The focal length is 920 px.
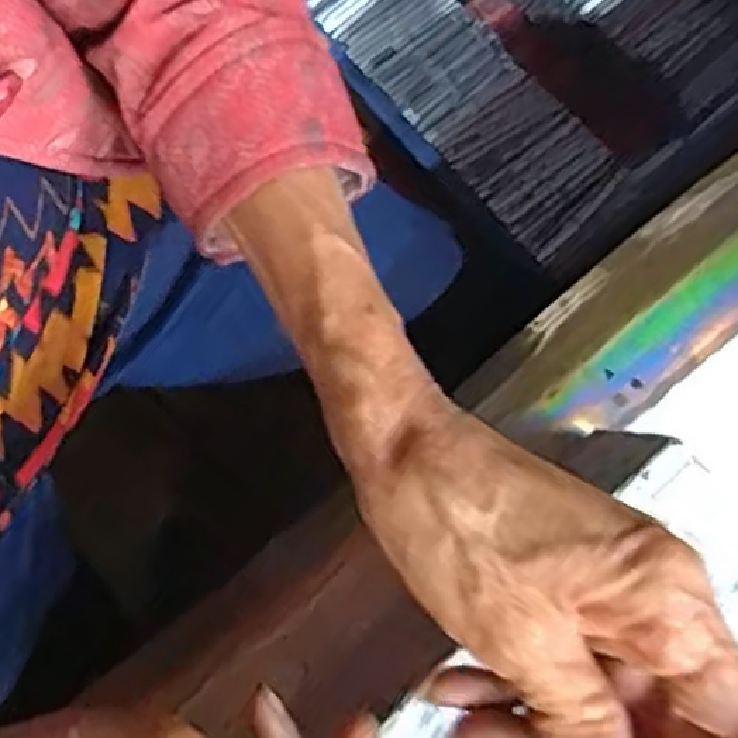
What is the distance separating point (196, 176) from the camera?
28.2 cm

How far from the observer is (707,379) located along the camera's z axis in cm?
42.1

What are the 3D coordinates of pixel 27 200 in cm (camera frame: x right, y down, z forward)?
(-11.5, -5.6, 29.1)

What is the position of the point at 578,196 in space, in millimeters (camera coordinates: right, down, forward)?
(137, -120, 639)

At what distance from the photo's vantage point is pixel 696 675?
24.1 cm

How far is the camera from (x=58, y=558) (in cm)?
47.5

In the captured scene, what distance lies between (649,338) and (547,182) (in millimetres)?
240

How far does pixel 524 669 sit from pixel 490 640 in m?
0.011

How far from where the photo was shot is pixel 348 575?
0.430 meters

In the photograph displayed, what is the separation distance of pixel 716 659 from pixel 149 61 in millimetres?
224

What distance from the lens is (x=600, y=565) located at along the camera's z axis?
23.6 cm

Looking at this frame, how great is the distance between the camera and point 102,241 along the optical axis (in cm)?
38.8

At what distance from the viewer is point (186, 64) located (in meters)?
0.276

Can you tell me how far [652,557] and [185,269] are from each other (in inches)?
10.29

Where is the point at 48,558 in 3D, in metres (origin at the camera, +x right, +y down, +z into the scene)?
(-0.166, 0.096, 0.470)

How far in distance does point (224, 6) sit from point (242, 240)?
75 millimetres

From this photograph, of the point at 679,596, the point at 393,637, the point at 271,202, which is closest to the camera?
the point at 679,596

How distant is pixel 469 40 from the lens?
650mm

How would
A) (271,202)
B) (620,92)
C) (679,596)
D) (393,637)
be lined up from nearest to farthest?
(679,596)
(271,202)
(393,637)
(620,92)

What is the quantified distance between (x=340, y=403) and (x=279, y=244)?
5.3cm

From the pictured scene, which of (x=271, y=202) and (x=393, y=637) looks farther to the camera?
(x=393, y=637)

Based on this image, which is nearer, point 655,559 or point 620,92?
point 655,559
